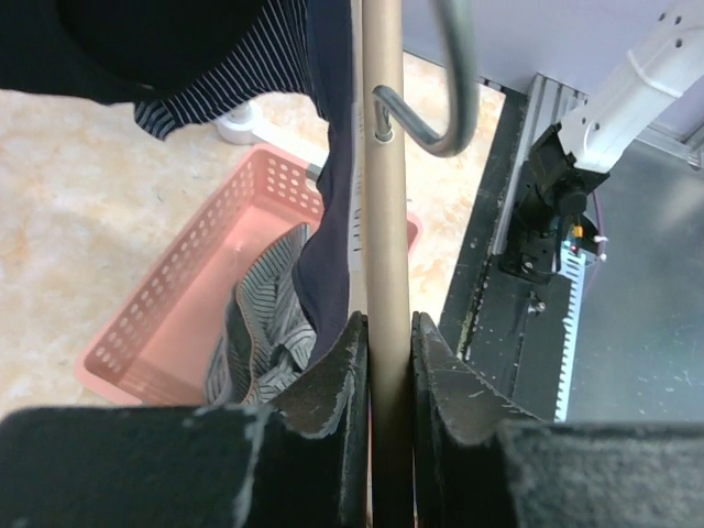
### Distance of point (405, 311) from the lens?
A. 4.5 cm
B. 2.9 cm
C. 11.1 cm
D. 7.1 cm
C

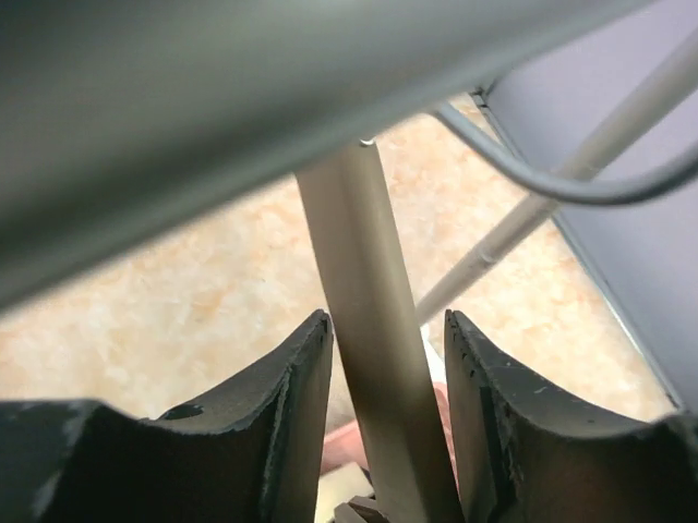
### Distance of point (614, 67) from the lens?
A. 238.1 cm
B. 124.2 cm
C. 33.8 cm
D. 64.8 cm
D

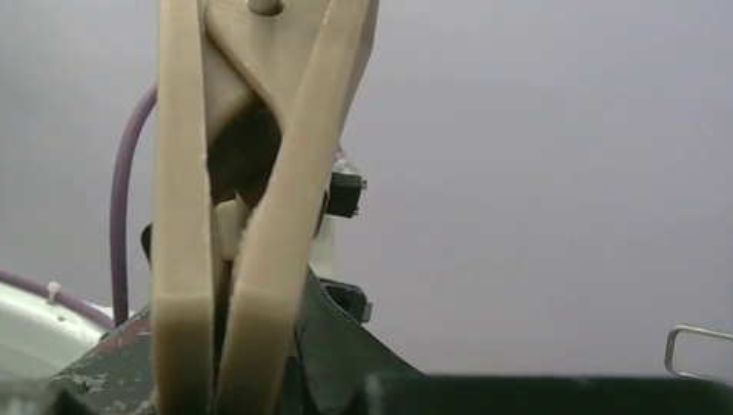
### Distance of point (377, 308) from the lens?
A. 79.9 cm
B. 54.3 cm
A

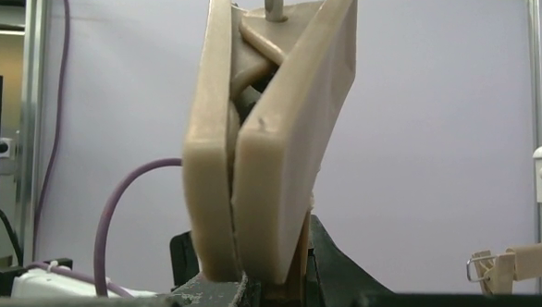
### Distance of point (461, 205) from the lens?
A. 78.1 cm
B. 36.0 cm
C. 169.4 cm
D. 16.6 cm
A

